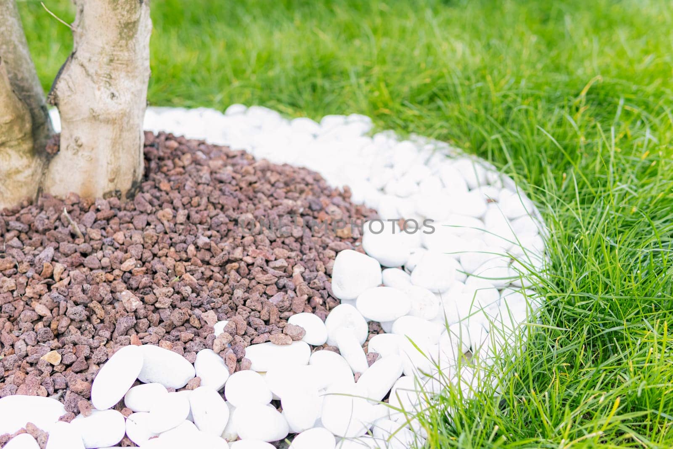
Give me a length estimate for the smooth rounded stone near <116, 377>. 73 millimeters
